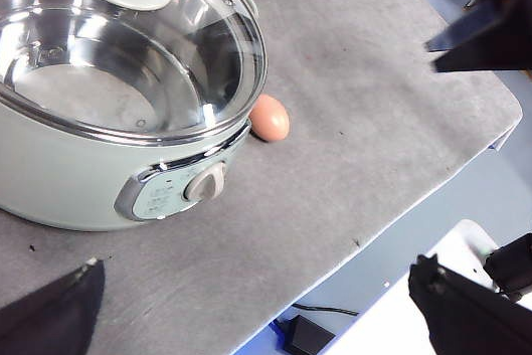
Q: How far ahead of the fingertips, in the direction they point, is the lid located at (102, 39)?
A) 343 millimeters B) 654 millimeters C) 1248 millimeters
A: A)
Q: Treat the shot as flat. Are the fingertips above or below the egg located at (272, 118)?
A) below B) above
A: A)
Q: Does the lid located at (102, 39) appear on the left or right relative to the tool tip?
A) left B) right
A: A)
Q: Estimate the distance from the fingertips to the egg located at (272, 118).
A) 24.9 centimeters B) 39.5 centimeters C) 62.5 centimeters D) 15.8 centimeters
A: B)
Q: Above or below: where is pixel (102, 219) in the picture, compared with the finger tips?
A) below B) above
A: B)
